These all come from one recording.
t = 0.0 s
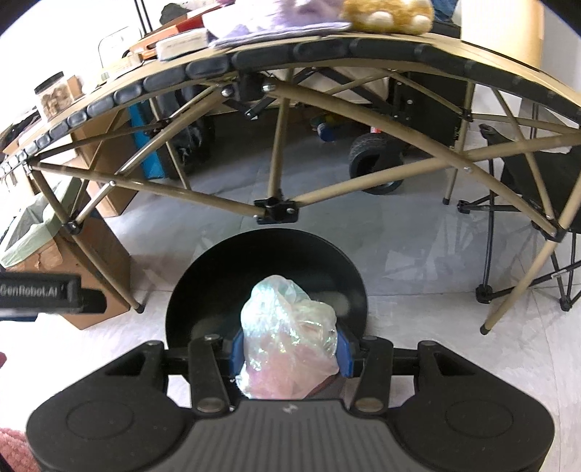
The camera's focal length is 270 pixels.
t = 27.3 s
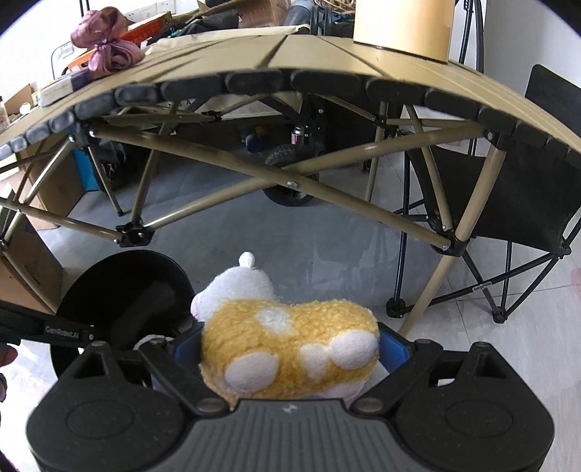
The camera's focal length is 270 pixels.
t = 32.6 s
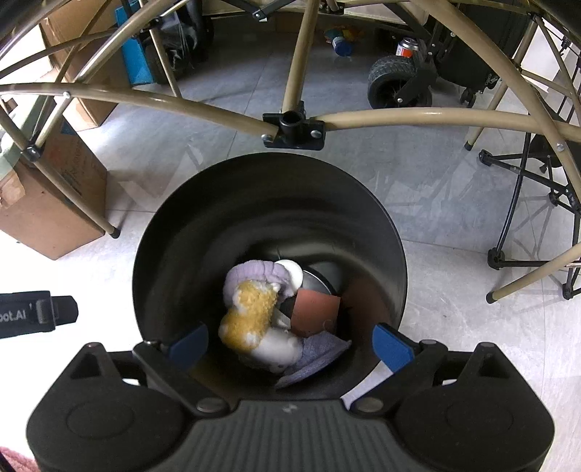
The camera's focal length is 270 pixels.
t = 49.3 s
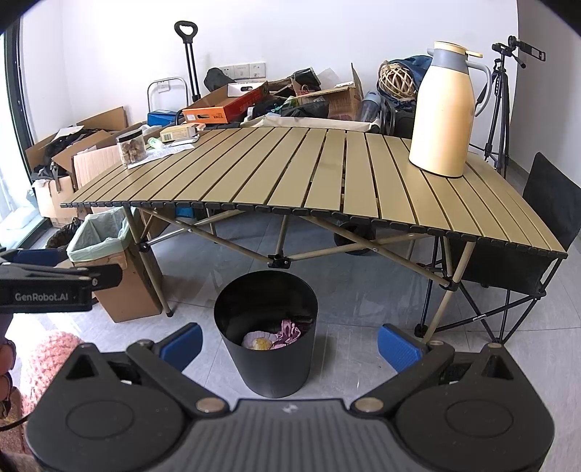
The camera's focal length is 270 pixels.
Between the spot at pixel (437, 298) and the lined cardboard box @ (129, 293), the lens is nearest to the lined cardboard box @ (129, 293).
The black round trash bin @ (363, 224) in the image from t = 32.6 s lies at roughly 0.250 metres from the camera.
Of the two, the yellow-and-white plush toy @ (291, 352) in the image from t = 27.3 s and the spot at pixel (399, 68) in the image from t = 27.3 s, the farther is the spot at pixel (399, 68) in the image from t = 27.3 s.
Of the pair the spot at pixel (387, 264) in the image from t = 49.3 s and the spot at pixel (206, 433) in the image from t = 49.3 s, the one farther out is the spot at pixel (387, 264) in the image from t = 49.3 s.
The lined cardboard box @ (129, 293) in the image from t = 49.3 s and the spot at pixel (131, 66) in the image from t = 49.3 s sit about 1.467 metres from each other.
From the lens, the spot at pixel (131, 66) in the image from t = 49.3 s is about 1.140 metres away.
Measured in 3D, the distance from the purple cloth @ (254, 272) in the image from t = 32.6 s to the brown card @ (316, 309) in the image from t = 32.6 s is 0.118 metres.
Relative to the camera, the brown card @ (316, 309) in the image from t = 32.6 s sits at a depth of 0.423 metres.
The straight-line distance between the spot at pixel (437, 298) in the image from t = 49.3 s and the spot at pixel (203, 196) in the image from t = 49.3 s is 0.861 metres.
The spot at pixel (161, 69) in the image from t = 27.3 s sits 0.125 metres from the camera.
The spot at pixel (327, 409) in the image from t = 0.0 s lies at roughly 0.055 metres from the camera.
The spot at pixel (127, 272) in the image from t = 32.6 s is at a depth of 0.490 metres.
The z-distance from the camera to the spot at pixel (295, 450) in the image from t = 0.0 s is 0.042 metres.
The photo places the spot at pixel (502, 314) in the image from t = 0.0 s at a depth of 0.399 metres.
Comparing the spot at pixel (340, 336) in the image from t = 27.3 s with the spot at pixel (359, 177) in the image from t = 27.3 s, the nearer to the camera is the spot at pixel (340, 336) in the image from t = 27.3 s.
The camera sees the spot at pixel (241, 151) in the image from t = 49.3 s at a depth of 0.639 metres.
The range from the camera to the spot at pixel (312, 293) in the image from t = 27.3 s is 0.611 metres.
